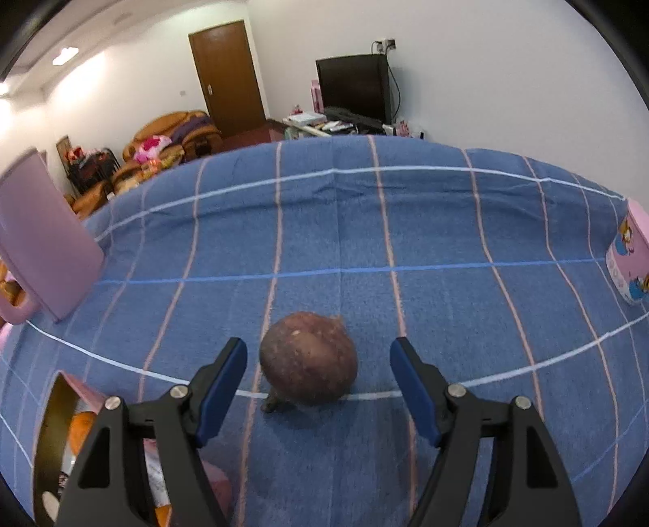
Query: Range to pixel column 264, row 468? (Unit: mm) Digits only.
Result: 99
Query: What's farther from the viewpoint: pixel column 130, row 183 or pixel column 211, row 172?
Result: pixel column 130, row 183
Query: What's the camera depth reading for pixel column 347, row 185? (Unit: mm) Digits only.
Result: 196
